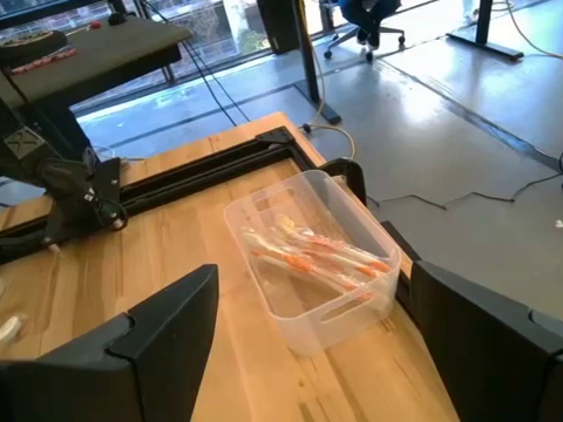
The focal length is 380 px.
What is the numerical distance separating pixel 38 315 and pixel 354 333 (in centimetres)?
42.2

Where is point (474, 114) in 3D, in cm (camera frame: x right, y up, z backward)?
(115.7, 58.1, -225.2)

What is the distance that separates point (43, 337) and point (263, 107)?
2.62 m

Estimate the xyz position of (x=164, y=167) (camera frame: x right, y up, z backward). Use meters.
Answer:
(-0.229, 0.087, -0.747)

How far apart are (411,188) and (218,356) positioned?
64.74 inches

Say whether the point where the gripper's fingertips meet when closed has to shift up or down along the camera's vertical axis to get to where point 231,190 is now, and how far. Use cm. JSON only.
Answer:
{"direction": "up", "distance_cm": 5.3}

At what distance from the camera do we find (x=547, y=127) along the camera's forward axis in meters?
2.01

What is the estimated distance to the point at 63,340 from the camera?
470mm

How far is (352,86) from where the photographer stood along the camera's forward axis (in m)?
2.92

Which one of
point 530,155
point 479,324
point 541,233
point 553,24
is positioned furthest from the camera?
point 553,24

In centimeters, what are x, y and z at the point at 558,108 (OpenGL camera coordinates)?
(157.6, 58.3, -211.8)

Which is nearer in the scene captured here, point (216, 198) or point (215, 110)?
point (216, 198)

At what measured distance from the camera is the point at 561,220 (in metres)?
1.51

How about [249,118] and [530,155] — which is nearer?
[530,155]

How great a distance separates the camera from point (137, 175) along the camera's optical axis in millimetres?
742

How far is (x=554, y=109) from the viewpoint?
211.7 centimetres

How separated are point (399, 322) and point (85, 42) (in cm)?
115.8

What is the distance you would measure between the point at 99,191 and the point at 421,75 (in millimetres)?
2709

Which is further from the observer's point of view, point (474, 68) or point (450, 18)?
point (450, 18)

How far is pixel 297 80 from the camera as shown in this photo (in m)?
3.17

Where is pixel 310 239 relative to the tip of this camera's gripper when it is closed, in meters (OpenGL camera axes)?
(0.022, -0.015, -0.337)

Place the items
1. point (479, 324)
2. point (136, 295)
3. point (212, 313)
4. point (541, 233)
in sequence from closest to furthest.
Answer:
1. point (479, 324)
2. point (212, 313)
3. point (136, 295)
4. point (541, 233)

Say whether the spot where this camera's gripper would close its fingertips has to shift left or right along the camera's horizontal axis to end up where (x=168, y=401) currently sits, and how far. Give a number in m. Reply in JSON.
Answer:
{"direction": "left", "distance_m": 0.033}

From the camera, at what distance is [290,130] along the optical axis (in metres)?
0.71

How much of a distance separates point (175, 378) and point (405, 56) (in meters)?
3.48

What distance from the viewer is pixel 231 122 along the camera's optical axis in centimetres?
283.2

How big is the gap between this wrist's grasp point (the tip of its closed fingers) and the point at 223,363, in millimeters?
334
